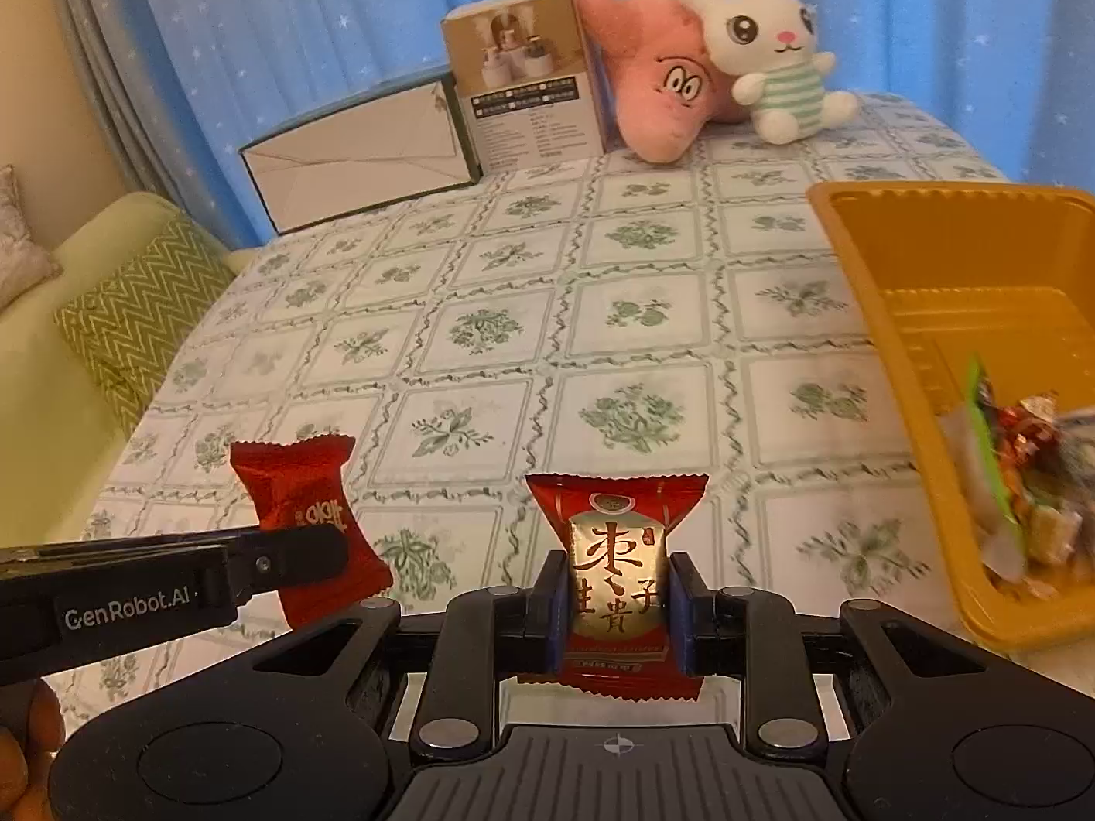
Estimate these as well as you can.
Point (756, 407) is 0 mm above the tabletop.
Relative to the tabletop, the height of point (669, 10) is 136 mm.
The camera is 216 mm above the tabletop.
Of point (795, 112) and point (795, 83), point (795, 112) is lower.
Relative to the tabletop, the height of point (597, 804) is 158 mm.
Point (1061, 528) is 24 mm above the tabletop.
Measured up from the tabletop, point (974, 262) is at 19 mm.
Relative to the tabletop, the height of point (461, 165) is 22 mm.
